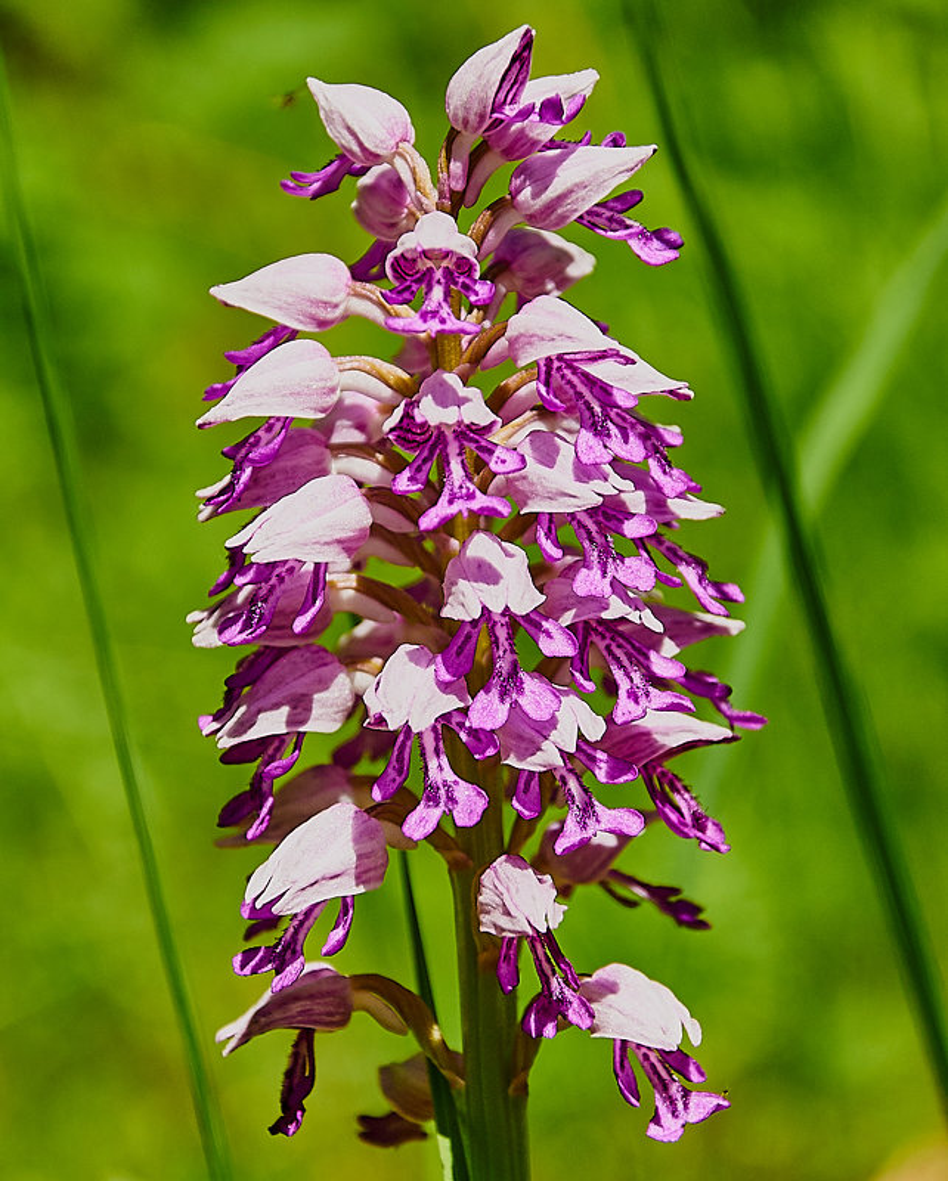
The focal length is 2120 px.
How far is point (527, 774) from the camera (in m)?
0.179
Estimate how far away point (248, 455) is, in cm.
18.5
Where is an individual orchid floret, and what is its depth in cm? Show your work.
Position in the image: (275, 719)
Edges: (219, 823), (316, 645)
Size in the image = √((316 - 219)² + (823 - 645)²) = 203 px
True size ≈ 1.8 cm
Depth = focal length · true size / size in the image = 2120 · 1.8 / 203 = 18.8 cm
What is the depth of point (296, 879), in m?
0.181
